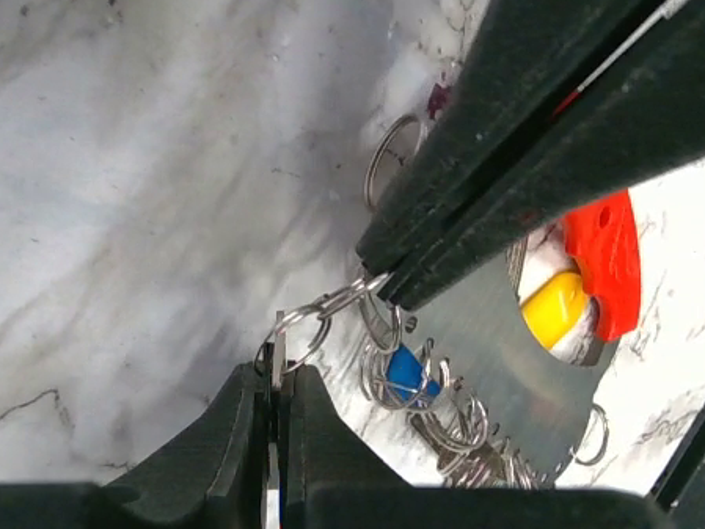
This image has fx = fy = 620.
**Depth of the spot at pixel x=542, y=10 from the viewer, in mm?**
72 mm

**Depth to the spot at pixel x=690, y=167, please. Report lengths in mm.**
233 mm

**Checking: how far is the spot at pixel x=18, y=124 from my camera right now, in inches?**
4.5 in

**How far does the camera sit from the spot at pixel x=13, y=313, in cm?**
12.0 cm

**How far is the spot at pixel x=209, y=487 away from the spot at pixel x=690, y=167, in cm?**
22.2 cm

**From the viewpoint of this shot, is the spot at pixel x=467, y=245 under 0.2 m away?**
Yes

